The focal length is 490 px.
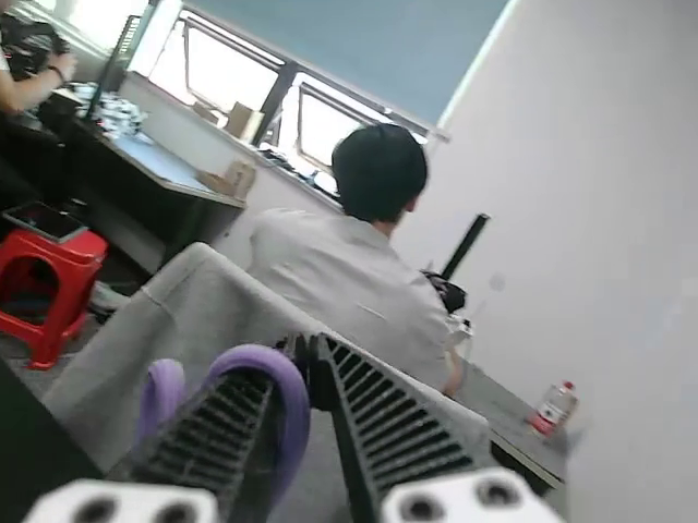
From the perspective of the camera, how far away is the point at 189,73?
9.034 ft

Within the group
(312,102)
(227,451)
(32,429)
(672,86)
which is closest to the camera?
(227,451)

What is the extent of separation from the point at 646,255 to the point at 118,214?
7.851ft

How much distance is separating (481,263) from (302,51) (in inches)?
54.43

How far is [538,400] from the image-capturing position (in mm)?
1868

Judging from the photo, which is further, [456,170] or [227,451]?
[456,170]

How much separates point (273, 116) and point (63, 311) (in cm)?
141.4

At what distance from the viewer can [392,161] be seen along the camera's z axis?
0.951 meters

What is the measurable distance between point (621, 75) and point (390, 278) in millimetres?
1541

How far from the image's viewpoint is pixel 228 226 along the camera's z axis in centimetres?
257.5

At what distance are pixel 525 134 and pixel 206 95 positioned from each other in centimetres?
170.1

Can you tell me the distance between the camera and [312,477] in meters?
0.614

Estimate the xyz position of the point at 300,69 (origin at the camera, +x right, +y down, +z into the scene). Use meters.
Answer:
(-0.207, -0.940, 2.477)

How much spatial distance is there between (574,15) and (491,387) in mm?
1500

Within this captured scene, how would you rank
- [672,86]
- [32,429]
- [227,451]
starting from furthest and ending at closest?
[672,86] > [32,429] > [227,451]

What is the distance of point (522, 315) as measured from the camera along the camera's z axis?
191.4 cm

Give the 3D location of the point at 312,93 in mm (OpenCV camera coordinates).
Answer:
(-140, -783, 2363)

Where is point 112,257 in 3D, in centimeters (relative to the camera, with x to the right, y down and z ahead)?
(-118.7, 0.5, 256.8)

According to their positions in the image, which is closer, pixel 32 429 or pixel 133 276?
pixel 32 429

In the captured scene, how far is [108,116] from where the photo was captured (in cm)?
235.3

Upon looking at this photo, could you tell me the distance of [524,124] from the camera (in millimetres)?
1967

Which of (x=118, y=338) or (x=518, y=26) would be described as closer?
(x=118, y=338)

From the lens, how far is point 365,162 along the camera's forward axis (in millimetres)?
953
